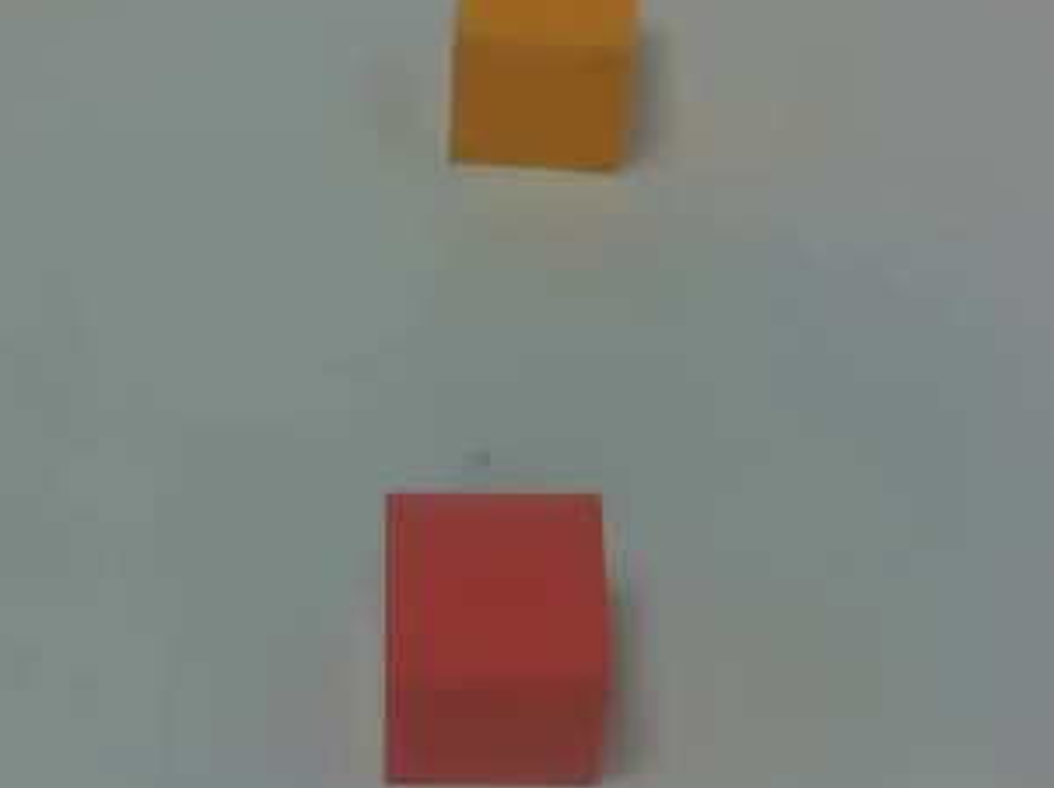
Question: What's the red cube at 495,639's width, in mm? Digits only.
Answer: 40

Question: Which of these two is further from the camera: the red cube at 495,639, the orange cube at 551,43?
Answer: orange cube

